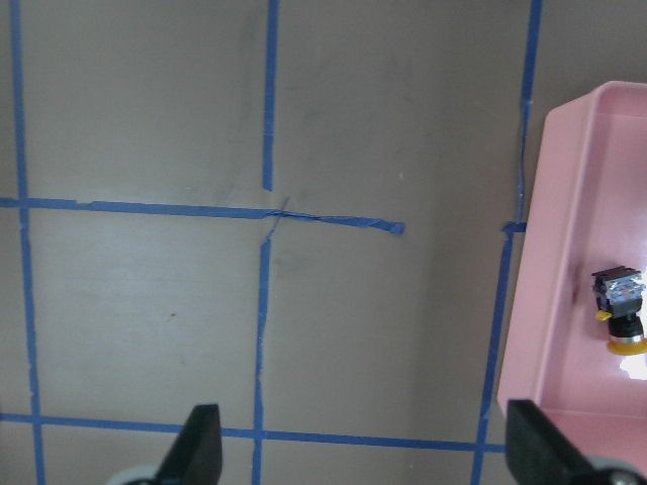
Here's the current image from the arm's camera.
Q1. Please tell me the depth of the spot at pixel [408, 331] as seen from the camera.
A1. 480mm

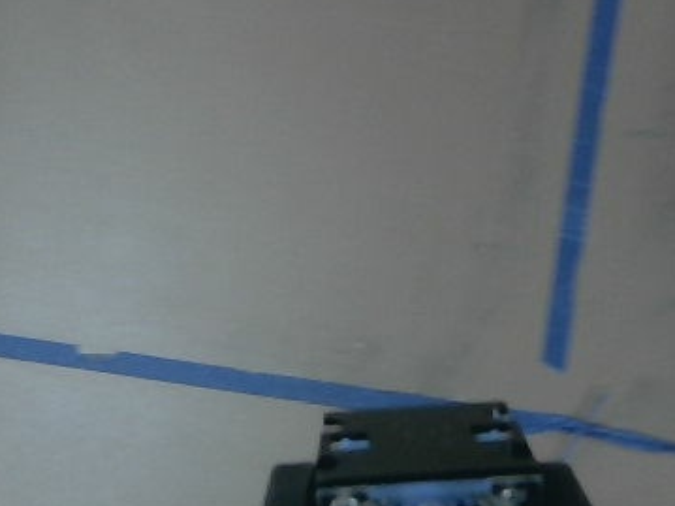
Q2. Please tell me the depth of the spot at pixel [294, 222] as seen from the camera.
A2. 345mm

